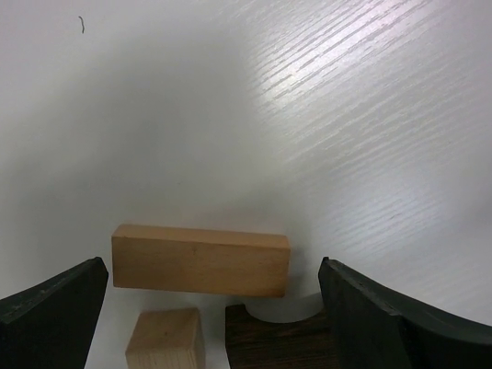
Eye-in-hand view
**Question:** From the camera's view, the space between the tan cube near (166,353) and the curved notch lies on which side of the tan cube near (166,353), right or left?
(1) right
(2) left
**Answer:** 1

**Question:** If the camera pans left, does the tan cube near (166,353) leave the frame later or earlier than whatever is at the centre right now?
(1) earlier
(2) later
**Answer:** 2

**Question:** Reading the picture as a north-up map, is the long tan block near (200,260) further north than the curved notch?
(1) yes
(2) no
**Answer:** 1

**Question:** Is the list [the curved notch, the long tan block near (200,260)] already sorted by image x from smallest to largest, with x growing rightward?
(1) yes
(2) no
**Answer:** 2

